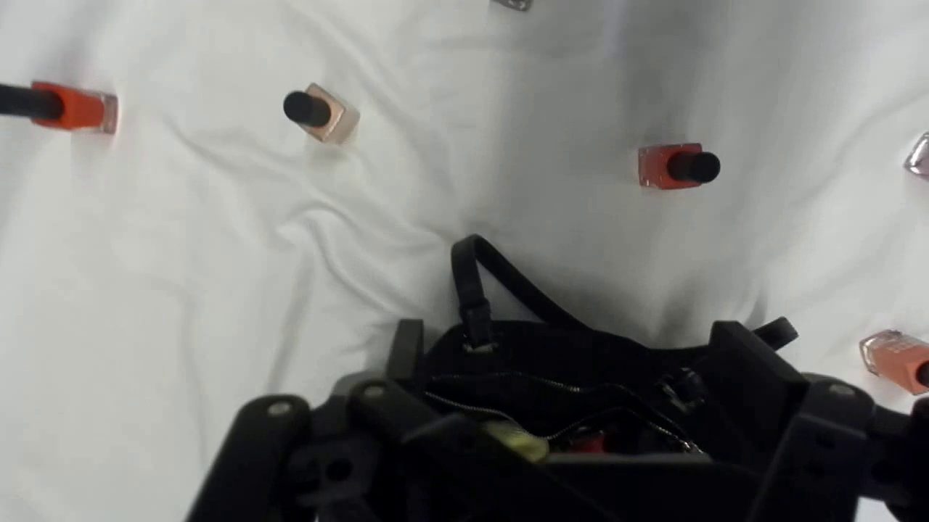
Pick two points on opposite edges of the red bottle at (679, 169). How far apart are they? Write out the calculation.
Real size ≈ 2.7 cm
Endpoints: (678, 144), (680, 188)
Size in pixels = √((680 - 678)² + (188 - 144)²) = 44 px
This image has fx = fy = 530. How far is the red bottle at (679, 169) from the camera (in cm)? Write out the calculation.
Distance from the camera = focal length · real size / size in pixels = 530 · 2.7 / 44 = 32.5 cm
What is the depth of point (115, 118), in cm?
37.2
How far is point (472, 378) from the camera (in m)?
0.338
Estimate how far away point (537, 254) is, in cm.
38.6
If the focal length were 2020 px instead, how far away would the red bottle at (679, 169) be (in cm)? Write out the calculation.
Distance from the camera = focal length · real size / size in pixels = 2020 · 2.7 / 44 = 124.0 cm
